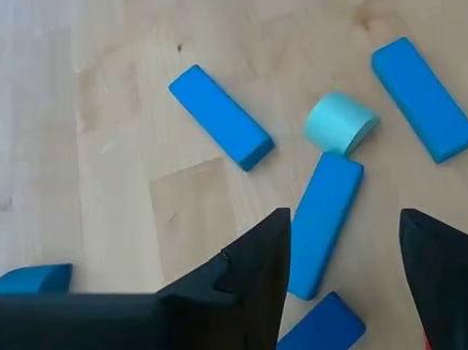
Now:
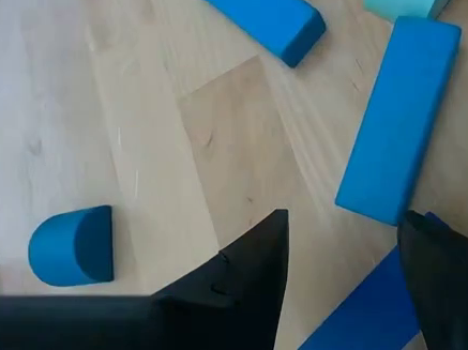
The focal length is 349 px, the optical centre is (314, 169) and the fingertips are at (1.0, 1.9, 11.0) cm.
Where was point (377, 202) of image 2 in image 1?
[295, 281]
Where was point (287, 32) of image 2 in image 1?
[246, 146]
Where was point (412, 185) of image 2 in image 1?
[322, 270]
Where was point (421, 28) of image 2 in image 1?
[339, 160]
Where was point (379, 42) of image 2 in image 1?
[311, 161]
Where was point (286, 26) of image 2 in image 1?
[245, 140]
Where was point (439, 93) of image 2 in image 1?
[346, 207]
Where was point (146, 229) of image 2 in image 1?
[103, 284]
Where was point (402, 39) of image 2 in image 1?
[326, 164]
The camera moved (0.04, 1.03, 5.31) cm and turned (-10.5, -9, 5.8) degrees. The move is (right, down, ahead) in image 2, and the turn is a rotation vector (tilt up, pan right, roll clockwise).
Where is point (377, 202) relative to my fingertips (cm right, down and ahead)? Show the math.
Same point in image 1: (295, 281)
Lens distortion: small
Without the rotation = (295, 281) rotated by (10.5, 9, -5.8) degrees = (358, 213)
Parallax in x = 358 - 377 = -19 px
Pixels from centre = 358 - 314 = 44 px
Depth = (focal length * move right - pixels from centre * move ahead) / parallax = (349 * 0.04 - 44 * 5.31) / (-19) = (13.96 - 233.64) / (-19) = -219.68 / (-19) = 11.6 cm
Right of the camera = (x - centre x) * depth / focal length = (377 - 314) * 11.6 / 349 = 2.1 cm
Down from the camera = (y - centre y) * depth / focal length = (202 - 169) * 11.6 / 349 = 1.1 cm
Offset = (right, down, depth) - fingertips = (2.1, 1.1, 11.6) - (1.0, 1.9, 11.0) = (1.1, -0.8, 0.6) cm
Between the fingers? maybe
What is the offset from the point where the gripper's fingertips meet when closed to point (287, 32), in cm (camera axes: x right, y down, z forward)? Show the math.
Same point in image 1: (246, 146)
Lens distortion: small
Without the rotation = (246, 146) rotated by (10.5, 9, -5.8) degrees = (295, 86)
Parallax in y = 86 - 32 = 54 px
Pixels from centre = 86 - 169 = -83 px
Depth = (focal length * move down - pixels from centre * move ahead) / parallax = (349 * 1.03 - (-83) * 5.31) / 54 = (359.47 - (-440.73)) / 54 = 800.2 / 54 = 14.8 cm
Right of the camera = (x - centre x) * depth / focal length = (287 - 314) * 14.8 / 349 = -1.1 cm
Down from the camera = (y - centre y) * depth / focal length = (32 - 169) * 14.8 / 349 = -5.8 cm
Offset = (right, down, depth) - fingertips = (-1.1, -5.8, 14.8) - (1.0, 1.9, 11.0) = (-2.1, -7.7, 3.8) cm
Between the fingers? no
